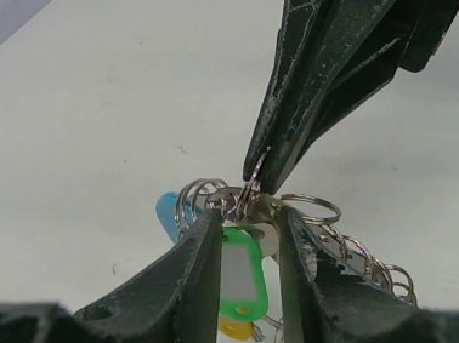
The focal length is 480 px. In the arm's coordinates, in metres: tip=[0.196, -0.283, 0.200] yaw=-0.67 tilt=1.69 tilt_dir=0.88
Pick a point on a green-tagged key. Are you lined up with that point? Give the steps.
Green-tagged key: pixel (245, 273)
Spot straight below the gripper: (260, 248)
Error right in the image ≈ -0.009 m
Error up in the image ≈ 0.002 m
Image right, in the arm's axes = (cos(yaw), sin(yaw)) = (cos(-0.67), sin(-0.67)) = (0.784, -0.621)
Image up, in the arm's axes = (-sin(yaw), cos(yaw)) = (0.621, 0.784)
Move = error right × image right + error up × image up = -0.009 × (0.784, -0.621) + 0.002 × (0.621, 0.784) = (-0.006, 0.007) m
Goal = tip + move = (0.196, -0.283) + (-0.006, 0.007) = (0.190, -0.276) m
Length of the move = √((-0.006)² + 0.007²) = 0.009 m
Lined up (within 0.02 m)? 0.009 < 0.02, so yes
